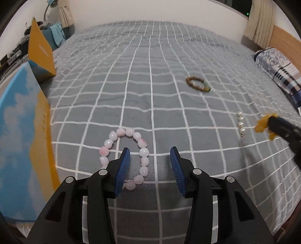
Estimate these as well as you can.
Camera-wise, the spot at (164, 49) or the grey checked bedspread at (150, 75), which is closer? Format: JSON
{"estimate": "grey checked bedspread at (150, 75)"}
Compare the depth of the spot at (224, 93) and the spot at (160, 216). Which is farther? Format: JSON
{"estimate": "spot at (224, 93)"}
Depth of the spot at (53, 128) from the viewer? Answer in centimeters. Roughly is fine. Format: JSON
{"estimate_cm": 15}
